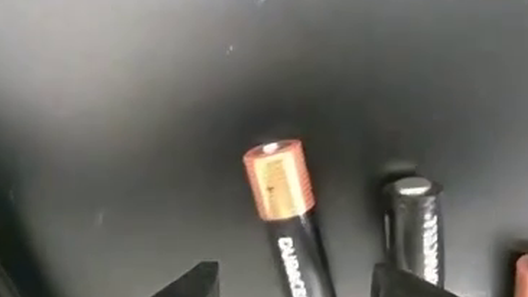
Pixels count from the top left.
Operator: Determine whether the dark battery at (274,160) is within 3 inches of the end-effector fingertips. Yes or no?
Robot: Yes.
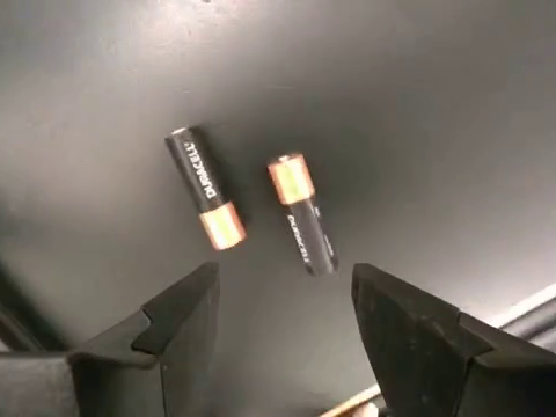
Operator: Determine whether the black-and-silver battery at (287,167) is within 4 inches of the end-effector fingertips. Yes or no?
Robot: Yes.
